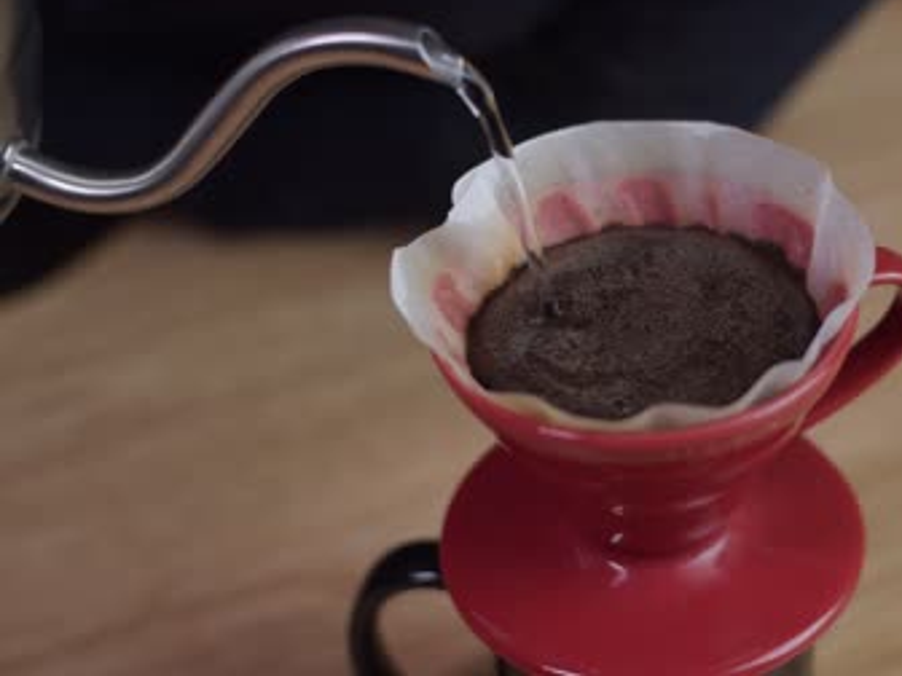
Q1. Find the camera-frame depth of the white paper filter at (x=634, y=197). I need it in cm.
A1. approximately 57.3 cm

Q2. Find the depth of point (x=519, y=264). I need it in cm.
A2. approximately 56.6 cm

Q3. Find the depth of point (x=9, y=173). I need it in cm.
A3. approximately 54.7 cm

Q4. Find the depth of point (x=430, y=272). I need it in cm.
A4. approximately 54.9 cm

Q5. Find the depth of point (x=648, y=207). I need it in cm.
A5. approximately 57.4 cm

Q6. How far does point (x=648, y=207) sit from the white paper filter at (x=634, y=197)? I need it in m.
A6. approximately 0.005 m

